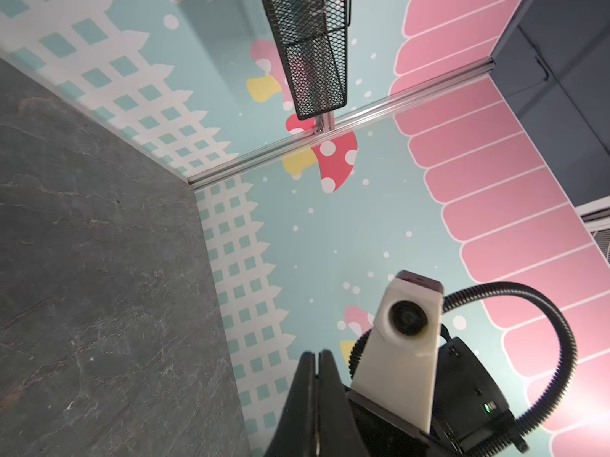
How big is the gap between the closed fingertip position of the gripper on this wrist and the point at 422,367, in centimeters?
8.3

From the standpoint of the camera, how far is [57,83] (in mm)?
419

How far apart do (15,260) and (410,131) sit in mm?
813

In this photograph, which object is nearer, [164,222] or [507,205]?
[164,222]

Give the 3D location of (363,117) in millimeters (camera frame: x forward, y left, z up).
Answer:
(741, -173, 309)

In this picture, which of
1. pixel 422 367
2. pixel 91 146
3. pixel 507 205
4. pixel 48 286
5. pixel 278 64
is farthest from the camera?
pixel 507 205

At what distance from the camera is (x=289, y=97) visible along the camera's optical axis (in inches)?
24.49

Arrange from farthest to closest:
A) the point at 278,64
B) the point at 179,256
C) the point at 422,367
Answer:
the point at 179,256 → the point at 278,64 → the point at 422,367

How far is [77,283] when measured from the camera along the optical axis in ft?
1.09

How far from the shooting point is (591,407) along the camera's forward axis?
21.00 inches

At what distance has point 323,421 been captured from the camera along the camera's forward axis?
6.4 cm

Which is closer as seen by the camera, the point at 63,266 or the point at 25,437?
the point at 25,437

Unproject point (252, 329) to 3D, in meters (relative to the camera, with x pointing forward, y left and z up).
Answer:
(0.687, 0.137, -0.249)

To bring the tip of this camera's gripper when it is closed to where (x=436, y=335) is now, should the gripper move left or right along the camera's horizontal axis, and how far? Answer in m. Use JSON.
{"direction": "right", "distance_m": 0.070}

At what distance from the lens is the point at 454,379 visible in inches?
8.28

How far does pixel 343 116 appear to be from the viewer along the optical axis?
73.8cm

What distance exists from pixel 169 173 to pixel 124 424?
48.6 centimetres

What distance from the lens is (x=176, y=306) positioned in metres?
0.50

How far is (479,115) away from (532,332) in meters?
0.54

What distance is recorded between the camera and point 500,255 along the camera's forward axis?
2.034ft

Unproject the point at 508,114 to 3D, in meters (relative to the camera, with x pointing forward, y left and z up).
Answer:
(0.688, -0.571, 0.300)

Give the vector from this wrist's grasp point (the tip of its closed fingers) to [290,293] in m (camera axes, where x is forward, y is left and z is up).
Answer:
(0.595, 0.039, -0.114)

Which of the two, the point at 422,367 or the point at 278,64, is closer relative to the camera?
the point at 422,367

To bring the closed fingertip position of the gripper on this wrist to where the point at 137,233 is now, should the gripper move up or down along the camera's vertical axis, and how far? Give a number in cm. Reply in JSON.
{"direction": "up", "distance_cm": 4.0}

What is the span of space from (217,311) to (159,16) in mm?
557

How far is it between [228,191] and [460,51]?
2.457 feet

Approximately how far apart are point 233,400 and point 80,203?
1.563ft
